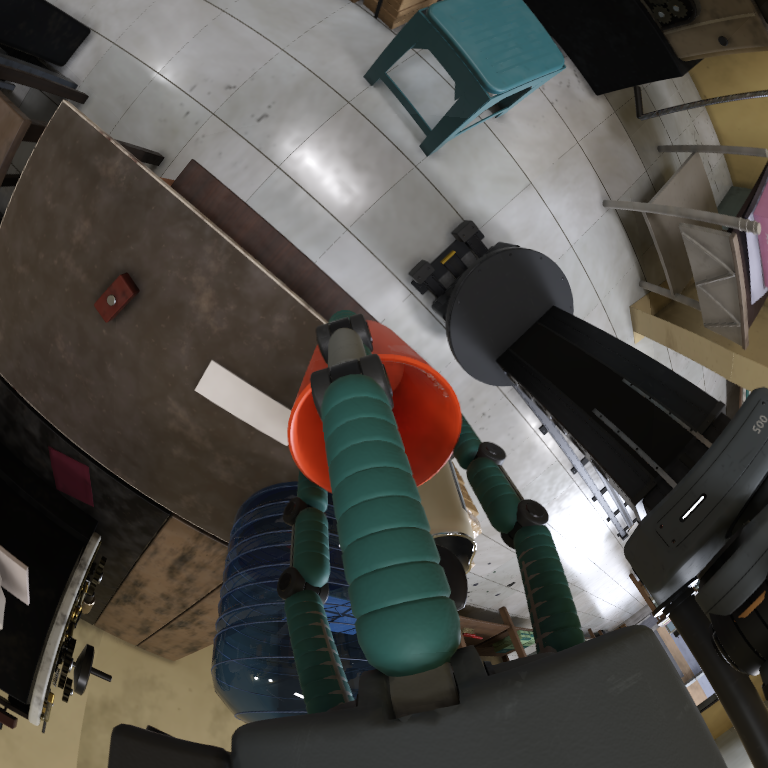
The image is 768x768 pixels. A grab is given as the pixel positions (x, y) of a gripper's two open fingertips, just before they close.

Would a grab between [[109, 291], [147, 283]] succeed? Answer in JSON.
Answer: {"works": false, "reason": "finger_hits_object"}

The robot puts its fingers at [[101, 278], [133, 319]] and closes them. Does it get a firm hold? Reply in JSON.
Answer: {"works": true}

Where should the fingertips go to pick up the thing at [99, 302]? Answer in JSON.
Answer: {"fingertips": [[108, 281], [129, 312]]}

